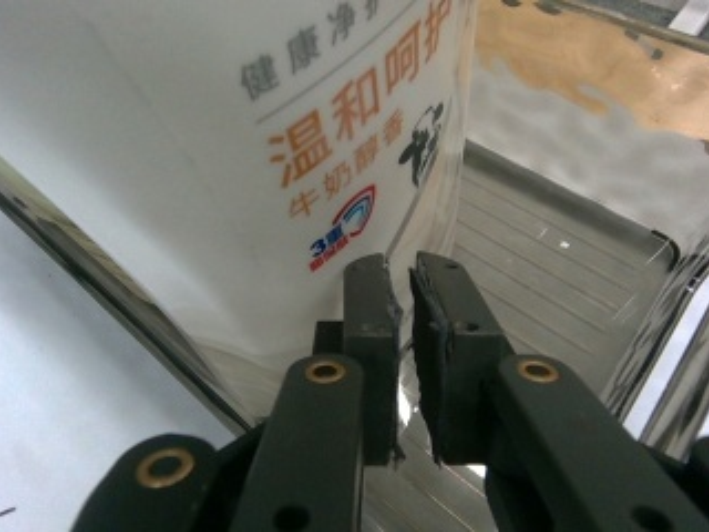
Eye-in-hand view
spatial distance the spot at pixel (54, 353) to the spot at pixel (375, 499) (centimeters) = 13.5
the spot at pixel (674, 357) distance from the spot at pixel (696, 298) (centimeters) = 2.7
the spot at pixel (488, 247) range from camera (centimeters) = 19.1
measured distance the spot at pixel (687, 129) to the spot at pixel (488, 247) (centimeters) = 7.5
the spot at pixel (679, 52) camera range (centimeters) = 13.6
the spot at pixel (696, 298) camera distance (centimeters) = 17.3
